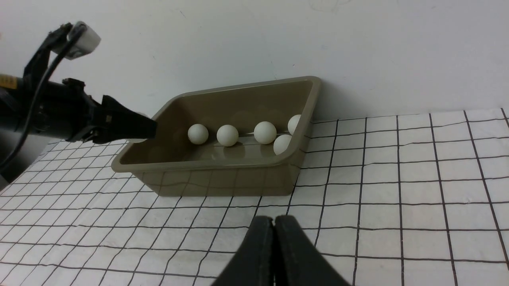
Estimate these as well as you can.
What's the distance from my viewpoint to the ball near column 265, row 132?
Around 24.1 in.
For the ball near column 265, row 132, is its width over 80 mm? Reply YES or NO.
NO.
